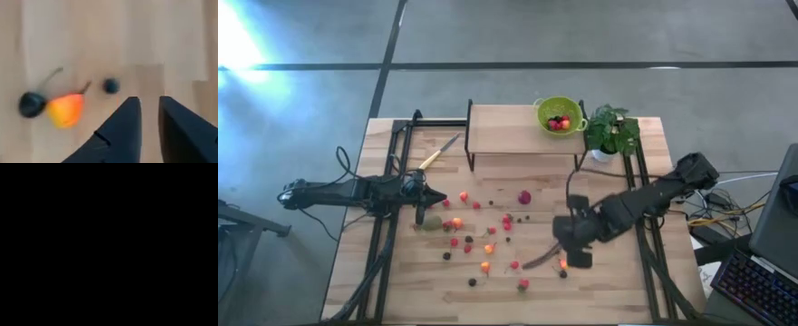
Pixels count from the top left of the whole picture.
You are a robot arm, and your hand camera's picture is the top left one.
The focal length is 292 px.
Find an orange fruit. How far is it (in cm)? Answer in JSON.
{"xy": [64, 111], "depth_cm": 25.9}
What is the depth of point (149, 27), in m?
0.287
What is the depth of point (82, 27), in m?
0.284
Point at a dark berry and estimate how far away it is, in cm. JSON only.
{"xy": [32, 105], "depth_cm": 26.4}
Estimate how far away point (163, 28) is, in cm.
28.8
